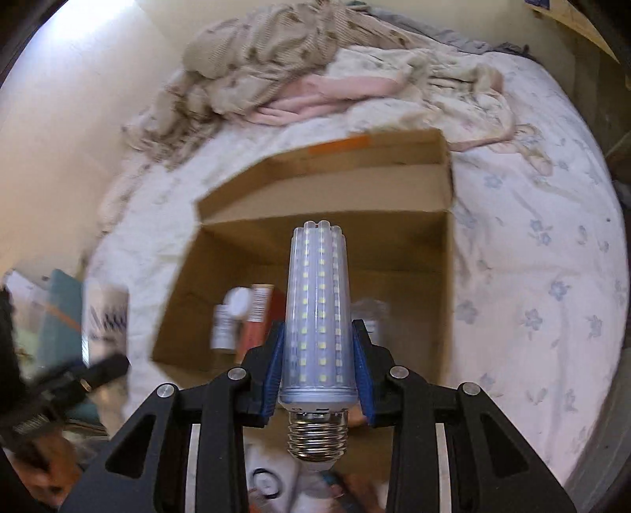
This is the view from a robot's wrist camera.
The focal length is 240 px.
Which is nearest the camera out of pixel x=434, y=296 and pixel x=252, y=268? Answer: pixel x=434, y=296
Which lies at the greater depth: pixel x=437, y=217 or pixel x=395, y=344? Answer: pixel x=395, y=344
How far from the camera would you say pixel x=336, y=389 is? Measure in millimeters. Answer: 88
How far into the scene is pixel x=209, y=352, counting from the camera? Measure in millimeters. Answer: 269
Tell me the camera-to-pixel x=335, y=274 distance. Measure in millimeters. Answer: 121
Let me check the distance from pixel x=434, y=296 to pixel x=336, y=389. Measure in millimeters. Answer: 165
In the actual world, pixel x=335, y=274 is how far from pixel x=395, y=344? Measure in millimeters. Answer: 132
